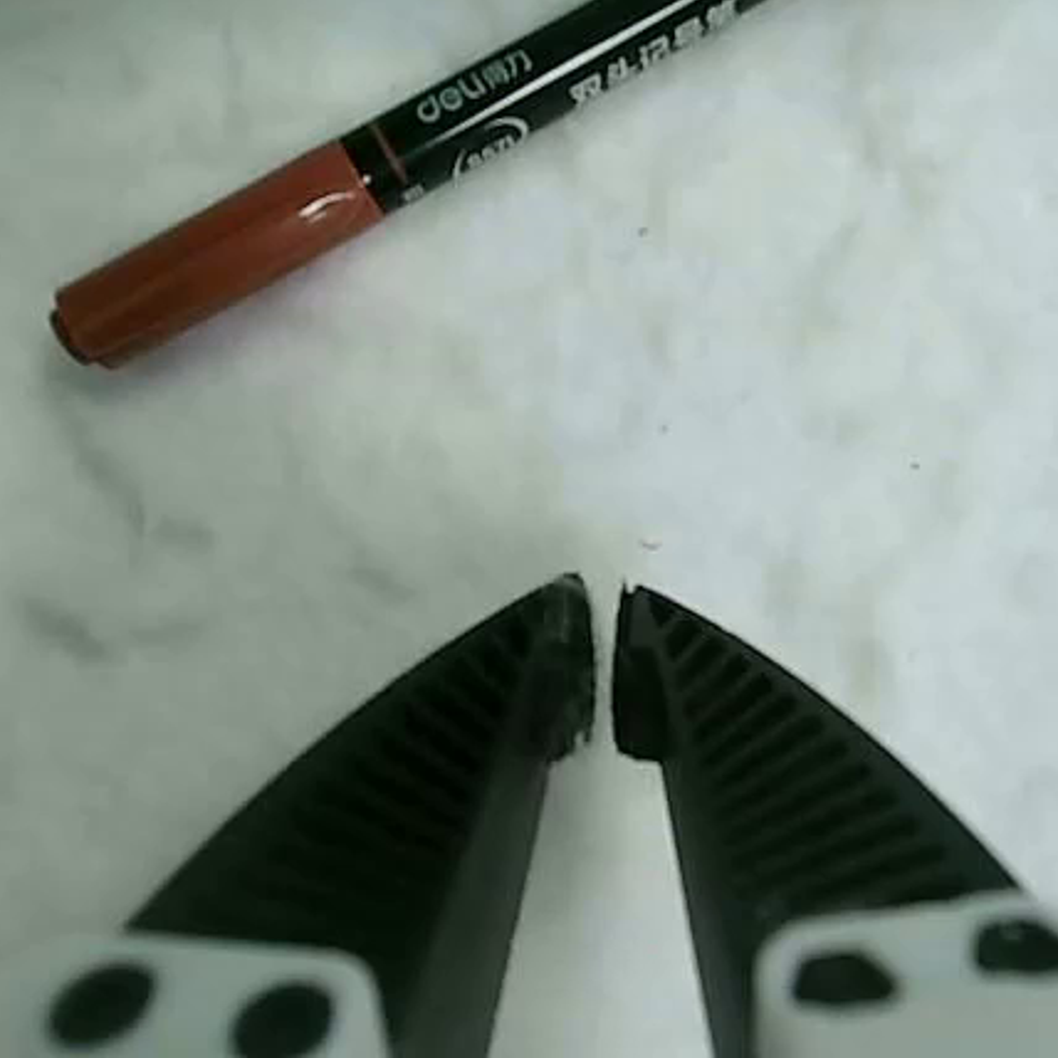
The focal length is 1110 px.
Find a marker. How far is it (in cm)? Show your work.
Pixel: (520, 105)
Edges: (493, 56), (534, 131)
Size in pixels = √((534 - 493)² + (131 - 56)²) = 85 px
True size ≈ 1.1 cm
Depth = focal length × true size / size in pixels = 1110 × 1.1 / 85 = 14.4 cm
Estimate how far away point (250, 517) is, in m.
0.16
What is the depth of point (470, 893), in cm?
9.5
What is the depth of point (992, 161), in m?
0.18
